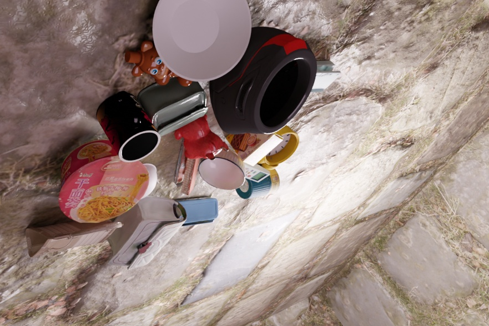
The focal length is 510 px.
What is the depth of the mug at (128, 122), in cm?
91.0
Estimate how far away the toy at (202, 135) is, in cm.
107.3
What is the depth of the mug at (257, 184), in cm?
144.4
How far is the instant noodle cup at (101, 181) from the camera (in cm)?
99.7
